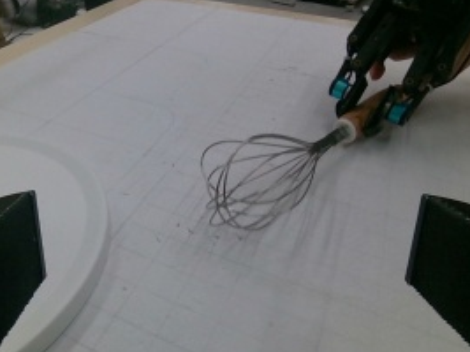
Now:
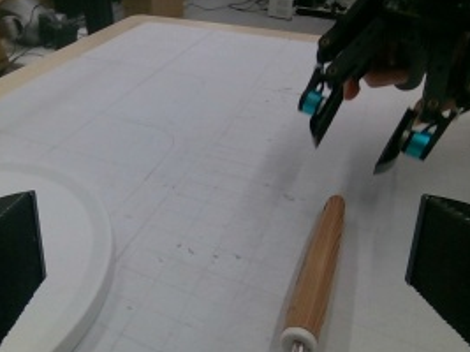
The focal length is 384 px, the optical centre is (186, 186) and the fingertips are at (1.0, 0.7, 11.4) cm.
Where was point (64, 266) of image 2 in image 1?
[56, 245]
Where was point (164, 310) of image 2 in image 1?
[161, 292]
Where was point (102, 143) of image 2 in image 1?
[99, 119]
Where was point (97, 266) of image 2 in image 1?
[91, 245]
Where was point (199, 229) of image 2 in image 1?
[200, 209]
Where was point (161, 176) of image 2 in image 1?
[160, 153]
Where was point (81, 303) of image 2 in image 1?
[73, 283]
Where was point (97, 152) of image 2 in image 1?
[94, 127]
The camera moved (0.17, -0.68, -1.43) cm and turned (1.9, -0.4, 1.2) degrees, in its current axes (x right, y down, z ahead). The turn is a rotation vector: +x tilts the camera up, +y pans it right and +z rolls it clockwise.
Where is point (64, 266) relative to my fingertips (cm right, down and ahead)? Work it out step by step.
Same point in image 1: (56, 245)
Lens distortion: small
With the camera's turn undone = (56, 245) rotated by (-1.9, 0.4, -1.2) degrees = (60, 261)
Disparity in y = 261 - 266 = -5 px, too small to triangulate
Depth ≈ 22.3 cm
Right of the camera = (x - centre x) * depth / focal length = (64 - 186) * 22.3 / 384 = -7.1 cm
Down from the camera = (y - centre y) * depth / focal length = (266 - 186) * 22.3 / 384 = 4.6 cm
From the fingertips = (right, down, depth) - fingertips = (-7.1, 4.6, 22.3) - (1.0, 0.7, 11.4) = (-8.1, 3.9, 10.9) cm
Would the fingertips close on that exact spot? no
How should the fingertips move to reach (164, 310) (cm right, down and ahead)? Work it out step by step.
Same point in image 1: (161, 292)
Lens distortion: small
With the camera's turn undone = (161, 292) rotated by (-1.9, 0.4, -1.2) degrees = (166, 306)
Disparity in y = 306 - 310 = -4 px, too small to triangulate
Depth ≈ 21.2 cm
Right of the camera = (x - centre x) * depth / focal length = (164 - 186) * 21.2 / 384 = -1.2 cm
Down from the camera = (y - centre y) * depth / focal length = (310 - 186) * 21.2 / 384 = 6.8 cm
From the fingertips = (right, down, depth) - fingertips = (-1.2, 6.8, 21.2) - (1.0, 0.7, 11.4) = (-2.2, 6.1, 9.8) cm
Would the fingertips close on that exact spot? no
